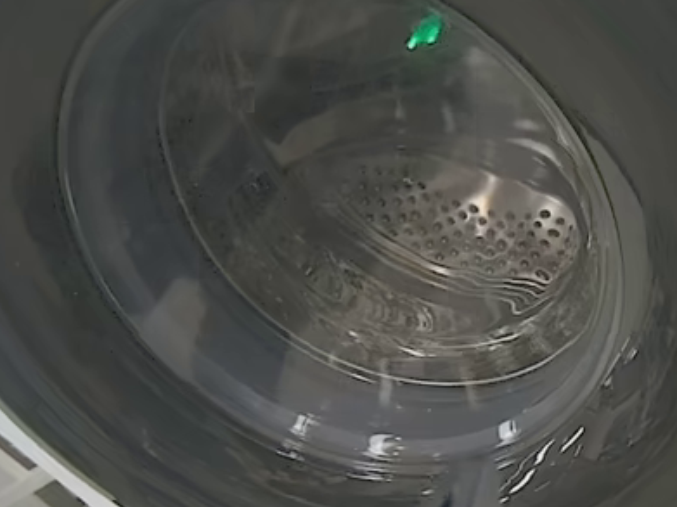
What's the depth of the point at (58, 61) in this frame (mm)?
Around 474 millimeters

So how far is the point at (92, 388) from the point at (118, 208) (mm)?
Around 106 millimeters

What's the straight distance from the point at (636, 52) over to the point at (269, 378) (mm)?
Around 313 millimeters

